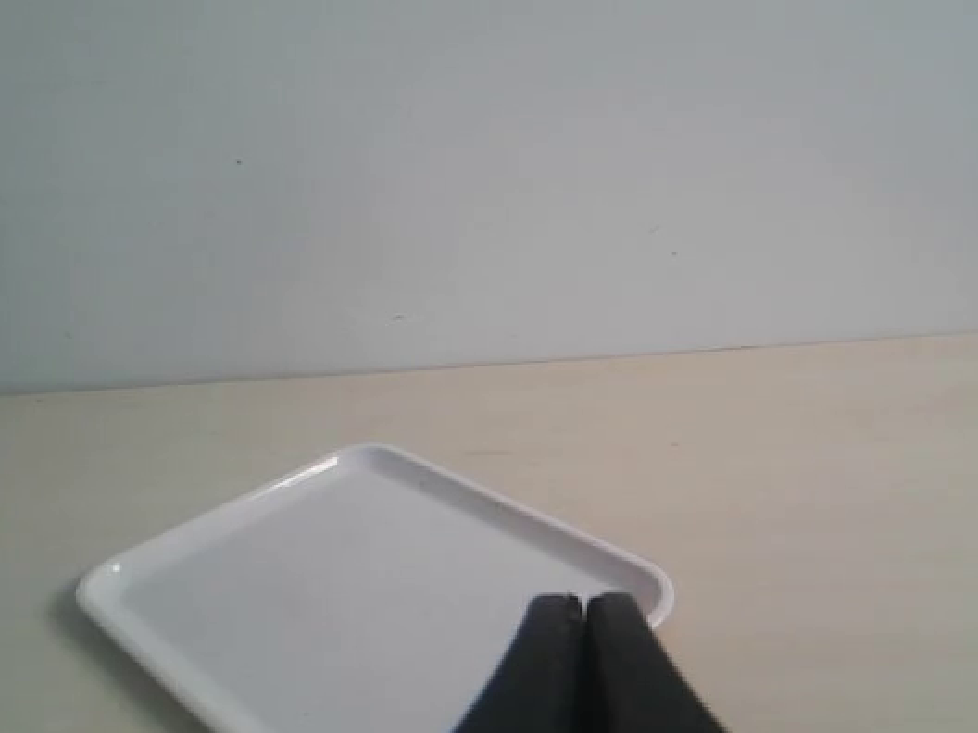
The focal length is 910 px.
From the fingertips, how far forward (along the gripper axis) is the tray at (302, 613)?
11.4 in
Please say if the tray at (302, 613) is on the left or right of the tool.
left
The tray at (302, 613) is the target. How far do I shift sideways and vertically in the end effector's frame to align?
5.2 in to the left, then 7.1 in down
